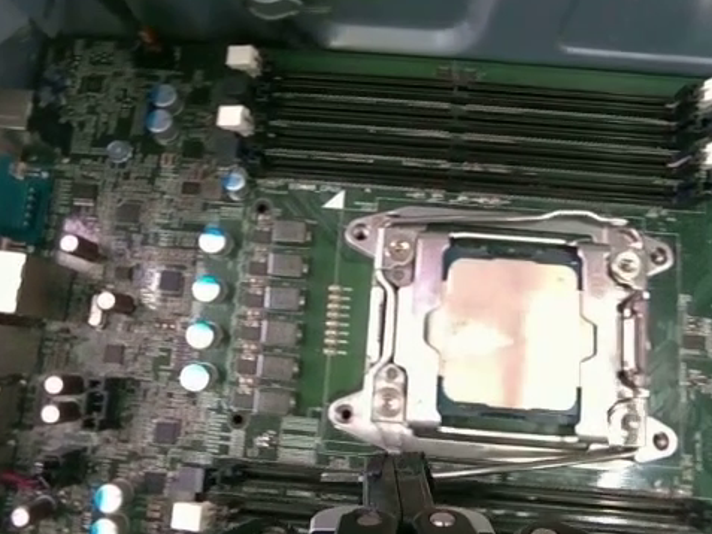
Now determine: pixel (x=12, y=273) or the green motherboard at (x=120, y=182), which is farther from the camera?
the green motherboard at (x=120, y=182)

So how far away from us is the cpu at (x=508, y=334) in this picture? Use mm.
about 175 millimeters

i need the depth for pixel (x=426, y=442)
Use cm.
about 17.6 centimeters

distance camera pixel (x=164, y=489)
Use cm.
about 17.6 centimeters

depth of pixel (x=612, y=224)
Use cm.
about 18.4 centimeters

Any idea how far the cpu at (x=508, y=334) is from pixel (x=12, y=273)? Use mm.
about 139 millimeters

